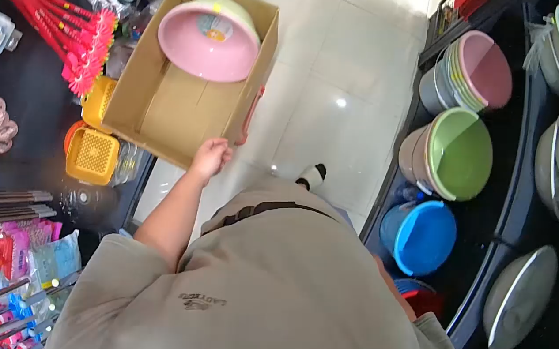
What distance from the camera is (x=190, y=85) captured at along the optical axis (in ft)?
3.283

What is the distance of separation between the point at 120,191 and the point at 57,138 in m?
0.441

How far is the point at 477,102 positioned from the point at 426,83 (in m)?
0.462

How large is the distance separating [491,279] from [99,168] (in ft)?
5.238

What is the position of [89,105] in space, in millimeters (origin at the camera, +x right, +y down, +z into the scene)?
(-855, -295, 987)

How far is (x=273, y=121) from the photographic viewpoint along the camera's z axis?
1.494 m

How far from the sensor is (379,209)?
141.1 cm

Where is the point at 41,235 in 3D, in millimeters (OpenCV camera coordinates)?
(-978, 300, 797)

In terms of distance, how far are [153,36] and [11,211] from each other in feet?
3.092

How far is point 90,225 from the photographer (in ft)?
3.550

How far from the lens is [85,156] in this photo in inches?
40.28

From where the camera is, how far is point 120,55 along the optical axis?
1.089 m

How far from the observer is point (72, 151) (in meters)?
0.970

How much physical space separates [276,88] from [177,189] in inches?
45.39

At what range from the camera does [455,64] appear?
945 millimetres

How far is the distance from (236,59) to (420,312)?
148.7cm

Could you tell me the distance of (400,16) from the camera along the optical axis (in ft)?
5.240

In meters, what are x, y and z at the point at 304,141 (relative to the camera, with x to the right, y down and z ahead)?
(0.136, -0.178, 1.489)
